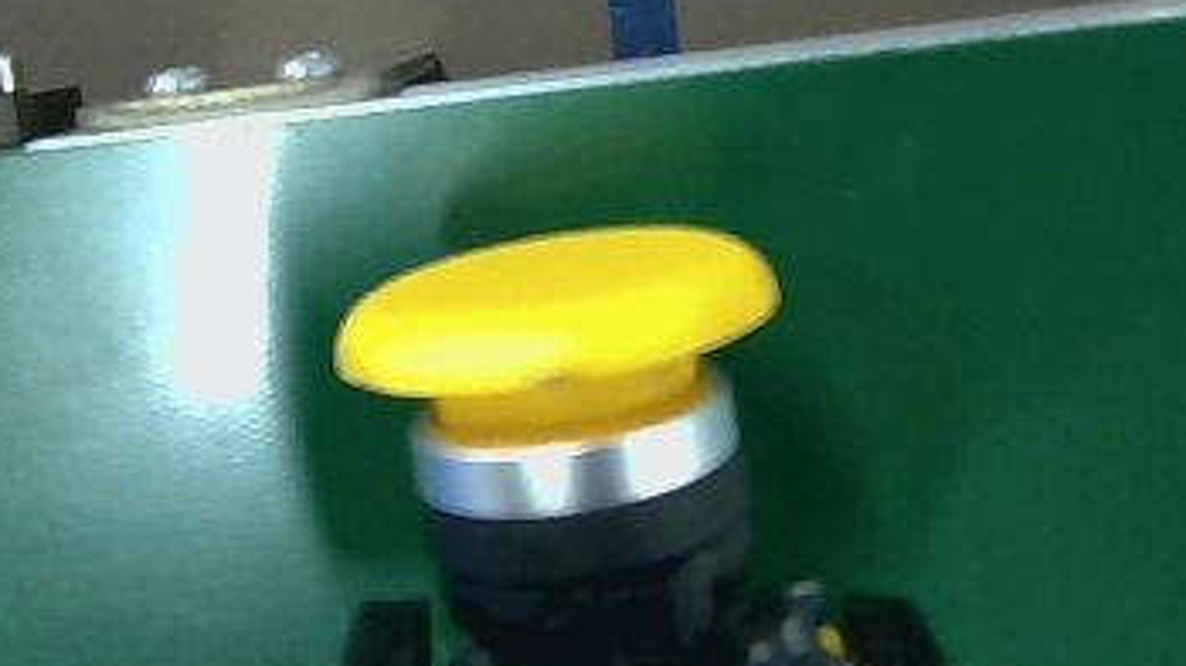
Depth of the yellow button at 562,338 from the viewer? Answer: 0.137 m or so.
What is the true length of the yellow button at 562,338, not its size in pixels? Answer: Probably 0.041 m.
